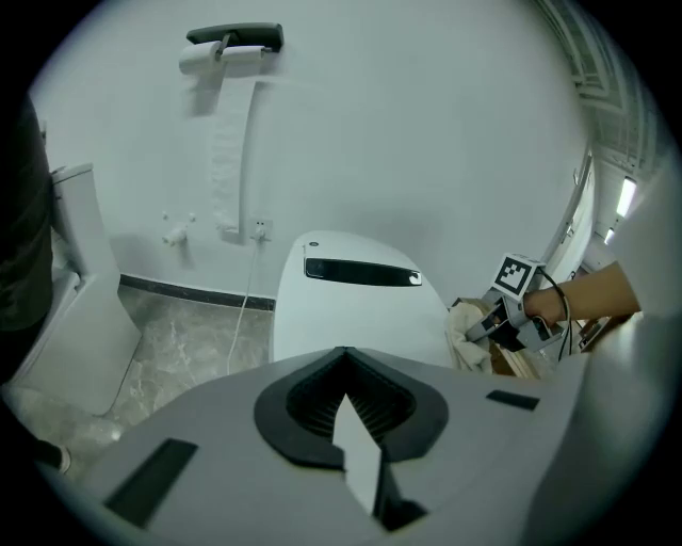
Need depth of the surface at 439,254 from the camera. Maybe 738 millimetres.
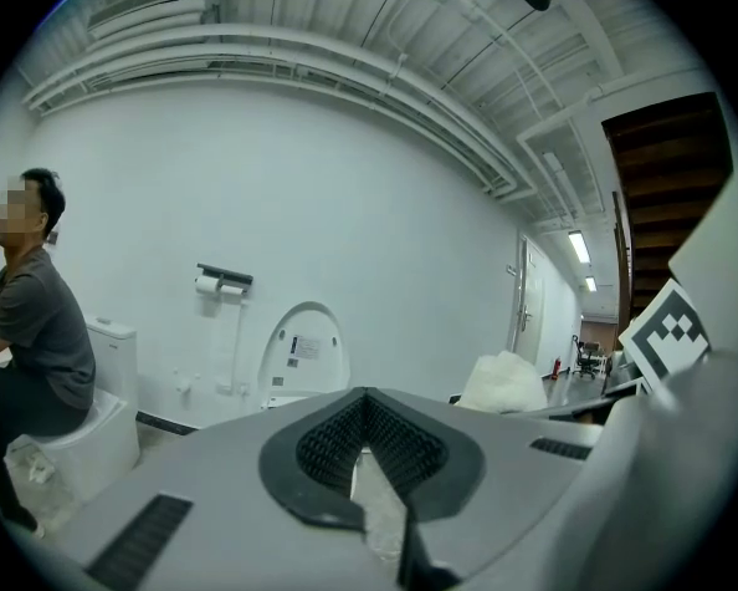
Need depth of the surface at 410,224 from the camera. Maybe 1323 millimetres.
